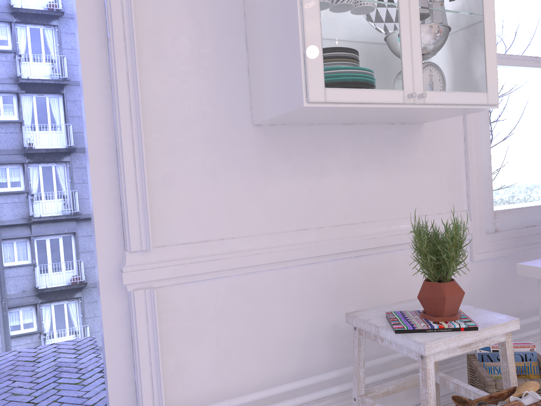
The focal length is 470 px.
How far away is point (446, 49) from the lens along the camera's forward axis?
160cm

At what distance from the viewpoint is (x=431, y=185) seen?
2097 mm

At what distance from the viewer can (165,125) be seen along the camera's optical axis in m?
1.59

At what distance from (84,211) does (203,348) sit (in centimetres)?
337

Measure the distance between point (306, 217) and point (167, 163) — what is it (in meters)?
0.57

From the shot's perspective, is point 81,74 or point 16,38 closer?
point 81,74

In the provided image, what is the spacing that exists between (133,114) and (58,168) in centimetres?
337

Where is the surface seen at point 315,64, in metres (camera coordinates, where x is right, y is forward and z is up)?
(0.13, 1.38, 0.41)

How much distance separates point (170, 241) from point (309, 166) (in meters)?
0.61

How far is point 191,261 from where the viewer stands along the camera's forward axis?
63.4 inches

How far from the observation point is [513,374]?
1.50m

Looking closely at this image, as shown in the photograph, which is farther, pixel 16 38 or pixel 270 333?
pixel 16 38

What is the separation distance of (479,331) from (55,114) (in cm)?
425

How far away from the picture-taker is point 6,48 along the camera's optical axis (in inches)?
169

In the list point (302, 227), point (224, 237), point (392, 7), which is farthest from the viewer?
point (302, 227)

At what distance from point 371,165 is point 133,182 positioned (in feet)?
3.19

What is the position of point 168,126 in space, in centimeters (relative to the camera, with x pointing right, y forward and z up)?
(-35, 159, 26)

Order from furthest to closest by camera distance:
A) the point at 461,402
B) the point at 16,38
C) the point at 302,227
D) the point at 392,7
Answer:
1. the point at 16,38
2. the point at 302,227
3. the point at 392,7
4. the point at 461,402

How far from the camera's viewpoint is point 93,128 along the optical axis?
1.53m

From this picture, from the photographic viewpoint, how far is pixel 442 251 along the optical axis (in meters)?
1.45

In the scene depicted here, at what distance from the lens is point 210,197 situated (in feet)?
5.44

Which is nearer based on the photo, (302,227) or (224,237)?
(224,237)

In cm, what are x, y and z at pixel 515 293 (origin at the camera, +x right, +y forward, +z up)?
(123, 234, -45)
